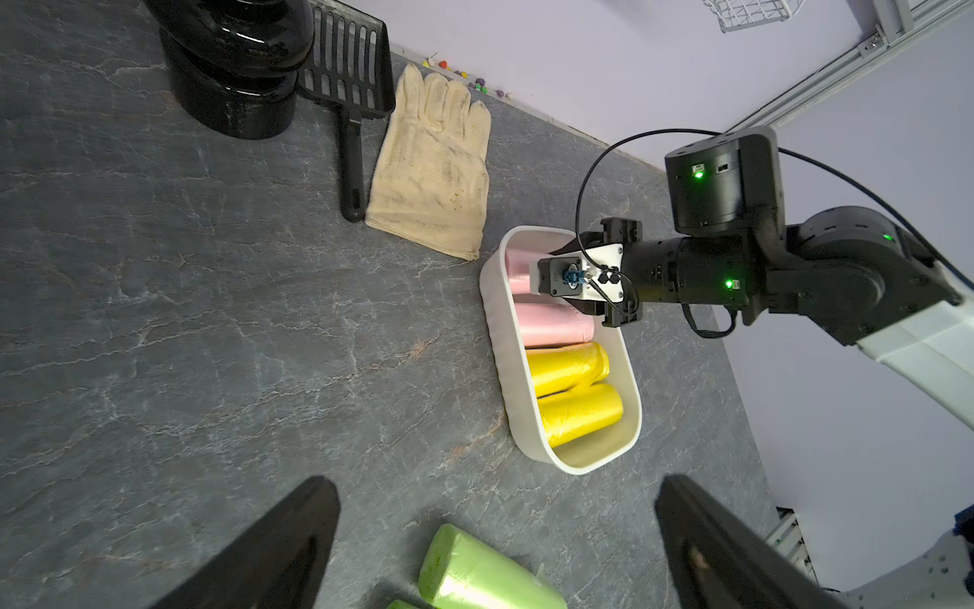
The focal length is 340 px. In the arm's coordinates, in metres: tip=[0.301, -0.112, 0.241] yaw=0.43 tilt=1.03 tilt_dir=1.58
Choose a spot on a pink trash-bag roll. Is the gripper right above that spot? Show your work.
Pink trash-bag roll: pixel (553, 324)
Going straight down, the gripper lands at: (328, 478)
Error right in the image: about 0.199 m
Error up in the image: about 0.144 m
Image right, in the arm's axes = (cos(yaw), sin(yaw)) = (cos(0.43), sin(0.43)) = (0.909, 0.417)
Image up, in the arm's axes = (-sin(yaw), cos(yaw)) = (-0.417, 0.909)
Move = error right * image right + error up * image up = 0.199 * (0.909, 0.417) + 0.144 * (-0.417, 0.909) = (0.121, 0.214) m
New position = tip + move = (0.301, -0.112) + (0.121, 0.214) = (0.422, 0.102) m
Length of the move = sqrt(0.121^2 + 0.214^2) = 0.246 m
Lined up (within 0.02 m)? 0.246 >= 0.02, so no
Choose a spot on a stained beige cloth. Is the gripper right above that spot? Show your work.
Stained beige cloth: pixel (427, 201)
Going straight down, the gripper lands at: (328, 478)
Error right in the image: about 0.054 m
Error up in the image: about 0.267 m
Image right, in the arm's axes = (cos(yaw), sin(yaw)) = (cos(0.43), sin(0.43)) = (0.909, 0.417)
Image up, in the arm's axes = (-sin(yaw), cos(yaw)) = (-0.417, 0.909)
Move = error right * image right + error up * image up = 0.054 * (0.909, 0.417) + 0.267 * (-0.417, 0.909) = (-0.062, 0.265) m
New position = tip + move = (0.301, -0.112) + (-0.062, 0.265) = (0.239, 0.153) m
Length of the move = sqrt((-0.062)^2 + 0.265^2) = 0.272 m
Lined up (within 0.02 m)? 0.272 >= 0.02, so no
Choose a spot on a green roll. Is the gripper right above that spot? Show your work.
Green roll: pixel (468, 576)
Going straight down, the gripper lands at: (328, 478)
Error right in the image: about 0.104 m
Error up in the image: about -0.064 m
Image right, in the arm's axes = (cos(yaw), sin(yaw)) = (cos(0.43), sin(0.43)) = (0.909, 0.417)
Image up, in the arm's axes = (-sin(yaw), cos(yaw)) = (-0.417, 0.909)
Move = error right * image right + error up * image up = 0.104 * (0.909, 0.417) + (-0.064) * (-0.417, 0.909) = (0.121, -0.015) m
New position = tip + move = (0.301, -0.112) + (0.121, -0.015) = (0.422, -0.127) m
Length of the move = sqrt(0.121^2 + (-0.015)^2) = 0.122 m
Lined up (within 0.02 m)? 0.122 >= 0.02, so no
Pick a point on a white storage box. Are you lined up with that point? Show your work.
White storage box: pixel (586, 453)
Going straight down, the gripper lands at: (328, 478)
Error right in the image: about 0.240 m
Error up in the image: about 0.020 m
Image right, in the arm's axes = (cos(yaw), sin(yaw)) = (cos(0.43), sin(0.43)) = (0.909, 0.417)
Image up, in the arm's axes = (-sin(yaw), cos(yaw)) = (-0.417, 0.909)
Move = error right * image right + error up * image up = 0.240 * (0.909, 0.417) + 0.020 * (-0.417, 0.909) = (0.210, 0.118) m
New position = tip + move = (0.301, -0.112) + (0.210, 0.118) = (0.511, 0.006) m
Length of the move = sqrt(0.210^2 + 0.118^2) = 0.241 m
Lined up (within 0.02 m)? 0.241 >= 0.02, so no
